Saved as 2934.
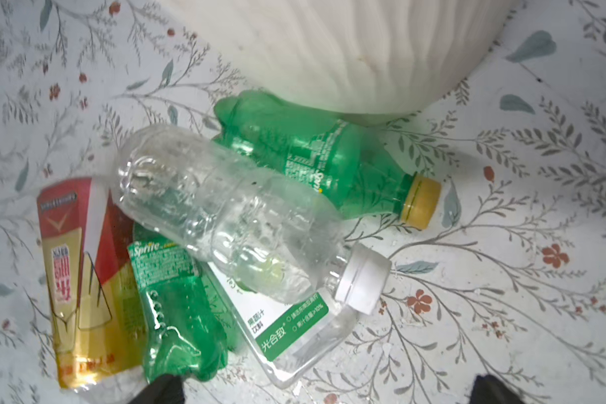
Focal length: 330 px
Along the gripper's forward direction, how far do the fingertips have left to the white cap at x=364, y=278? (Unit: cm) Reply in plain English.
Something like 7.2 cm.
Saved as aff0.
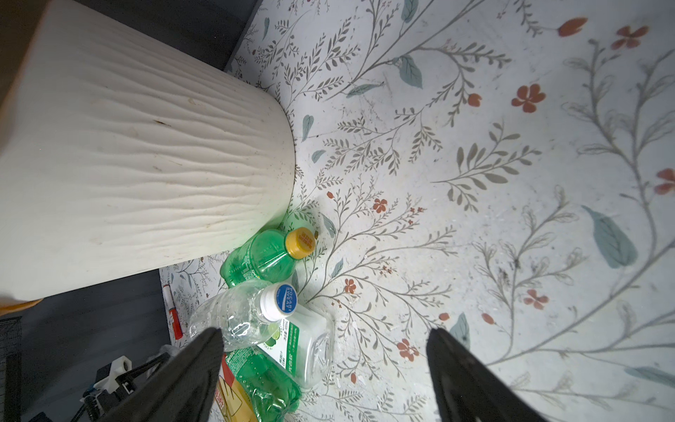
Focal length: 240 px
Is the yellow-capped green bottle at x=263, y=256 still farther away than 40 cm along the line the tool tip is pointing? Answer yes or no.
no
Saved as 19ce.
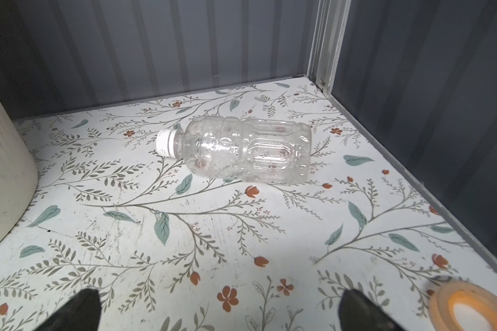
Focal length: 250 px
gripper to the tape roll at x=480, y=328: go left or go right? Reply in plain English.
The answer is right.
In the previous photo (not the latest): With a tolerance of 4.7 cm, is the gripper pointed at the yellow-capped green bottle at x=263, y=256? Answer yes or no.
no
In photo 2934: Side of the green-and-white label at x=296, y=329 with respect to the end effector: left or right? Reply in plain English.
For the green-and-white label at x=296, y=329, it's left.
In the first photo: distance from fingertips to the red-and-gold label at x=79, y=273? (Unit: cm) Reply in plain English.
I'd put it at 22.6 cm.
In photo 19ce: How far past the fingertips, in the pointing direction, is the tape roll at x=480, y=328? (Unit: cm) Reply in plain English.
3.9 cm ahead.
